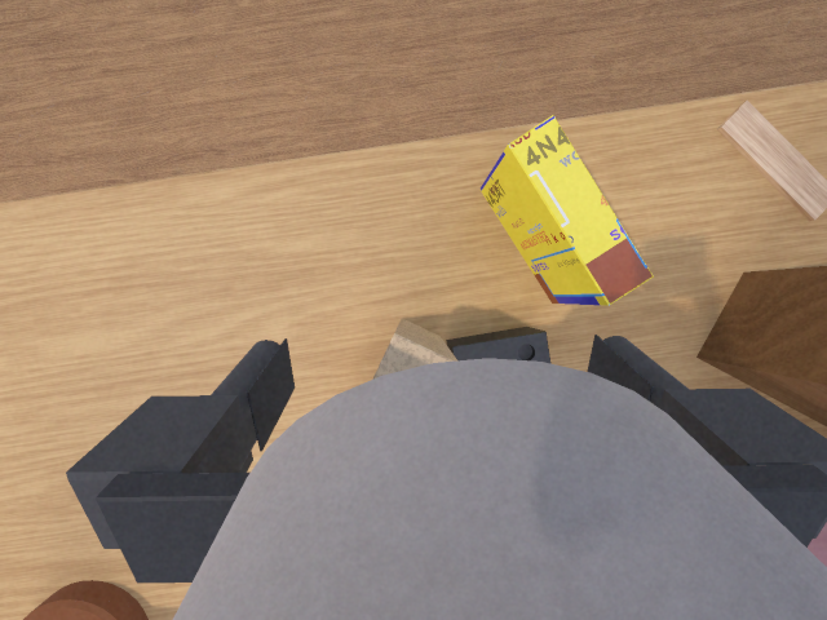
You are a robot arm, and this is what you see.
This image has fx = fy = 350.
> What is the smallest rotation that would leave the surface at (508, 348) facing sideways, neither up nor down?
90 degrees
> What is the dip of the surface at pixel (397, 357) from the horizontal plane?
0 degrees
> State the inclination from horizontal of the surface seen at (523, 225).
90 degrees
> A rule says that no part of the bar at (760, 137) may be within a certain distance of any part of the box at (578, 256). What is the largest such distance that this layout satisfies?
0.141 m
